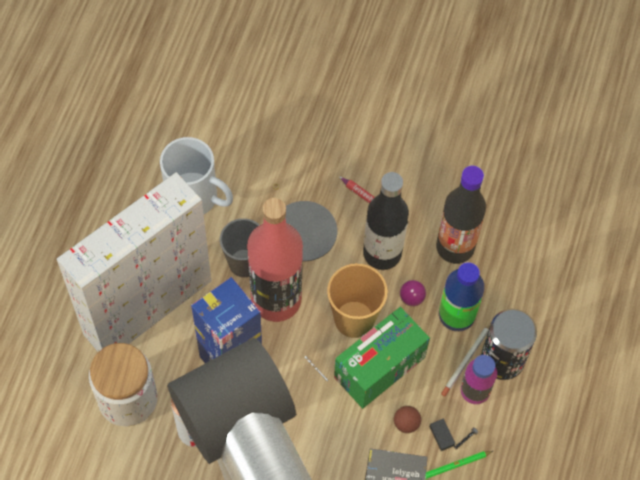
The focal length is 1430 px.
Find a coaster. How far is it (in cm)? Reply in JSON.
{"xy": [312, 228], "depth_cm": 218.9}
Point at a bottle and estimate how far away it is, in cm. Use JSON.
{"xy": [386, 225], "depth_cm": 203.4}
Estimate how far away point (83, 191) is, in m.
2.214
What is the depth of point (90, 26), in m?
2.343
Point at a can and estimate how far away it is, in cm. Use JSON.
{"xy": [510, 342], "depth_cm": 198.9}
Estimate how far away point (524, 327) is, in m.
1.999
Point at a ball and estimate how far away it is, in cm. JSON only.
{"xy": [412, 293], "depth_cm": 210.9}
